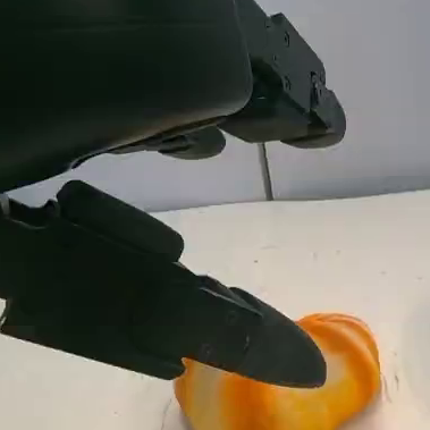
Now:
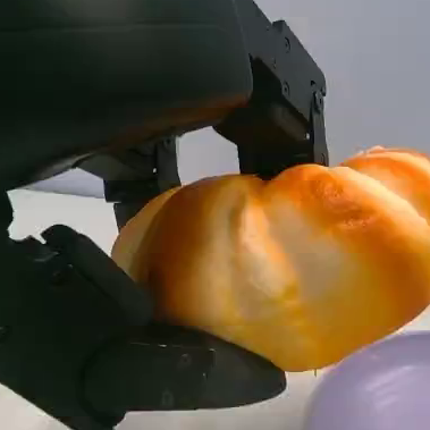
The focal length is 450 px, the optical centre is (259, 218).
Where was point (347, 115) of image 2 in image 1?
[428, 80]
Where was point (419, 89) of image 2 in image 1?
out of view
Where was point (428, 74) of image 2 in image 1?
out of view
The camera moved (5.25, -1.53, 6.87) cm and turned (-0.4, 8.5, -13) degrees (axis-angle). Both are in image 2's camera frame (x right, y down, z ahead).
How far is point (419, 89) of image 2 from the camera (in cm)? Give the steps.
Same point in image 1: out of view, so can't triangulate
Depth: about 39.9 cm
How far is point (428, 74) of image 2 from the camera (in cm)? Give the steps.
Same point in image 1: out of view, so can't triangulate
Depth: about 39.2 cm
